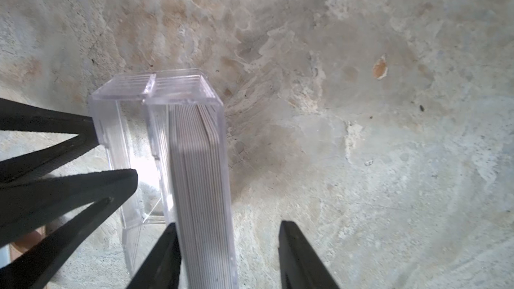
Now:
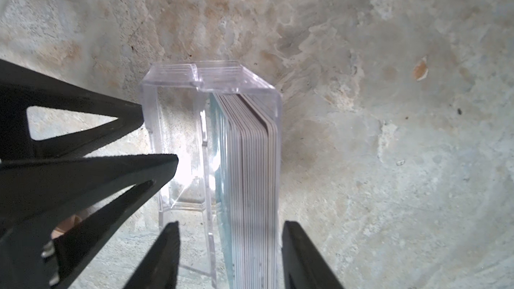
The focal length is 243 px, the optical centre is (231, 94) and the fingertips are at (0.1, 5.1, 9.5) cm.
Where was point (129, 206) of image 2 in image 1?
[83, 227]
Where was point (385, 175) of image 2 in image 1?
[355, 176]
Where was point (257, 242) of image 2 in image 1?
[210, 257]
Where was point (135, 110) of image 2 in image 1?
[91, 126]
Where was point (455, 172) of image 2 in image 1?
[423, 169]
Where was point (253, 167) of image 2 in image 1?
[198, 180]
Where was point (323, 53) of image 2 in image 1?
[283, 56]
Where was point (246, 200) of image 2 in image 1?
[195, 215]
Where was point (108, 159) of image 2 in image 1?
[54, 179]
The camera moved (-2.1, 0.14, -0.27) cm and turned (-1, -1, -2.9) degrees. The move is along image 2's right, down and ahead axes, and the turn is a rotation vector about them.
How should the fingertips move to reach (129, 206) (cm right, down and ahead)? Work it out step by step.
Same point in image 1: (83, 227)
Lens distortion: small
Corrected for the turn = (83, 227) rotated by (1, 1, 2.9) degrees = (84, 213)
Parallax in x = 84 − 129 = -45 px
Pixels from centre = 84 − 231 = -147 px
Depth = (focal length × move right − pixels from centre × move ahead) / parallax = (243 × (-2.1) − (-147) × (-0.27)) / (-45) = (-510.3 − 39.69) / (-45) = -549.99 / (-45) = 12.2 cm
Right of the camera ≈ -5.1 cm
Down from the camera ≈ 5.2 cm
From the fingertips = (right, down, depth) − fingertips = (-5.1, 5.2, 12.2) − (0.1, 5.1, 9.5) = (-5.2, 0.1, 2.7) cm
Between the fingers? no
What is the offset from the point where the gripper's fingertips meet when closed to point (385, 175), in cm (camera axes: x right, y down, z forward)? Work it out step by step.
Same point in image 1: (355, 176)
Lens distortion: small
Corrected for the turn = (355, 176) rotated by (1, 1, 2.9) degrees = (355, 178)
Parallax in x = 355 − 385 = -30 px
Pixels from centre = 355 − 231 = 124 px
Depth = (focal length × move right − pixels from centre × move ahead) / parallax = (243 × (-2.1) − 124 × (-0.27)) / (-30) = (-510.3 − (-33.48)) / (-30) = -476.82 / (-30) = 15.9 cm
Right of the camera ≈ 10.1 cm
Down from the camera ≈ 4.9 cm
From the fingertips = (right, down, depth) − fingertips = (10.1, 4.9, 15.9) − (0.1, 5.1, 9.5) = (10.0, -0.2, 6.4) cm
Between the fingers? no
